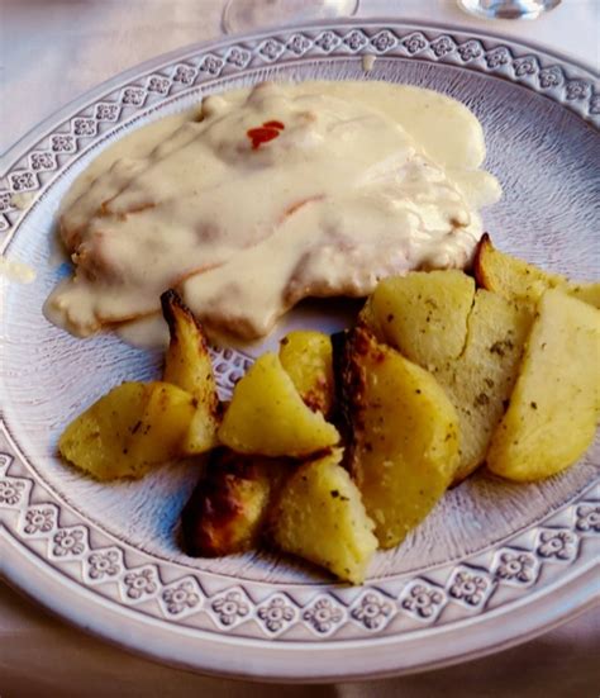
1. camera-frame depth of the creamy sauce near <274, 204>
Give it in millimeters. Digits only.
573
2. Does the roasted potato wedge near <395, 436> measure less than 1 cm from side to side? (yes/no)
No
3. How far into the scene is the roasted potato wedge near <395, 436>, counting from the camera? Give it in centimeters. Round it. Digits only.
46
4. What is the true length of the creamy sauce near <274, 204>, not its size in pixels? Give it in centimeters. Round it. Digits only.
18
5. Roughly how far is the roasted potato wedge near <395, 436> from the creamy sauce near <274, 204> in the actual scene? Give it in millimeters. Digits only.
151
